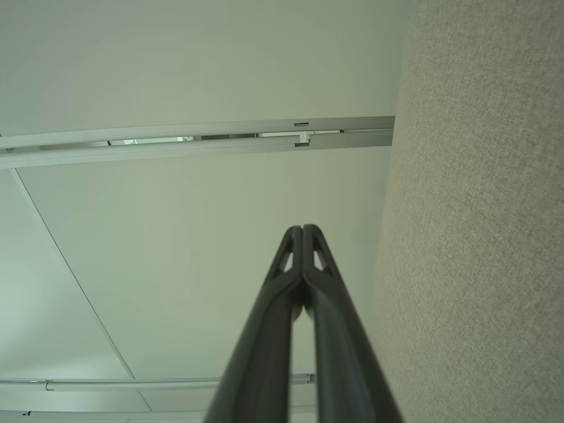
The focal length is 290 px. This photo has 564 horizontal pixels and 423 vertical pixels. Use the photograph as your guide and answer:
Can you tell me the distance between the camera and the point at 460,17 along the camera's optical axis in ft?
0.656

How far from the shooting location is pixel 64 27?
44.7cm

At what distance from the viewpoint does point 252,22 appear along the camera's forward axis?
44.0cm

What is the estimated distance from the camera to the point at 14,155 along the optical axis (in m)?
0.564

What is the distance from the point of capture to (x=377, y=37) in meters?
0.469

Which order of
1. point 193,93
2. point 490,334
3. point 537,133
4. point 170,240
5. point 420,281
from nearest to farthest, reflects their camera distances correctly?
point 537,133, point 490,334, point 420,281, point 193,93, point 170,240

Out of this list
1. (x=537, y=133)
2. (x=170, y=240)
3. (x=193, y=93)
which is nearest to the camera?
(x=537, y=133)

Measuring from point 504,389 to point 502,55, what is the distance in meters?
0.202

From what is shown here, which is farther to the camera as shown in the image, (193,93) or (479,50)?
(193,93)

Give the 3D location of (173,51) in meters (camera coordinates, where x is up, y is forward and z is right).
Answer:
(0.248, 0.450, -0.168)

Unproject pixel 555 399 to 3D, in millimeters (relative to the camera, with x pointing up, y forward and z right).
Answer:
(-95, 134, 138)

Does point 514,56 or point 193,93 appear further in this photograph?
point 193,93

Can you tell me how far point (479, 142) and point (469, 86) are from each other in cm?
4.2

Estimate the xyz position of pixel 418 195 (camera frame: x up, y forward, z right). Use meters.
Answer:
(0.015, 0.271, 0.130)

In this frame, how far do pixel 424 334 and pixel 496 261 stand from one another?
12.9 cm

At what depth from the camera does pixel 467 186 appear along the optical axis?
0.197 metres

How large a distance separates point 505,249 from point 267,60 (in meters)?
0.408

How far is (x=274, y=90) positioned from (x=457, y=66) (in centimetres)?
30.8

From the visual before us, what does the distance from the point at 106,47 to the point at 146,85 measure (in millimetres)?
76

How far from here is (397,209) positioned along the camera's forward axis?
330 millimetres

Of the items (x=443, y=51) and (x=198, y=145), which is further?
(x=198, y=145)

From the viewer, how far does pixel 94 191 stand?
1.947ft

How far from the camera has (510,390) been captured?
0.534ft
